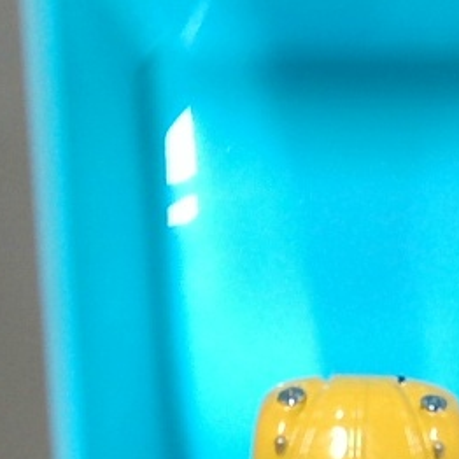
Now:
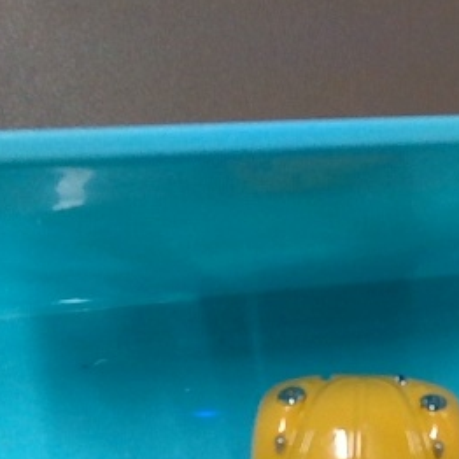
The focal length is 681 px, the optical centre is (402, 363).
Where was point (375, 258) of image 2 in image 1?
out of view
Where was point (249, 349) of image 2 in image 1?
out of view
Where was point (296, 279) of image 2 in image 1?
out of view
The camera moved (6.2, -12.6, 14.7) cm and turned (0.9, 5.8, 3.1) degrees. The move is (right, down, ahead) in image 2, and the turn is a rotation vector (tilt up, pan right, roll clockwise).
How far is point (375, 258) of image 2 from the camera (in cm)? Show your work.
In image 1: out of view, so can't triangulate
Depth ≈ 19.3 cm
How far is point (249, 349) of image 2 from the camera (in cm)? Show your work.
In image 1: out of view, so can't triangulate
Depth ≈ 20.4 cm
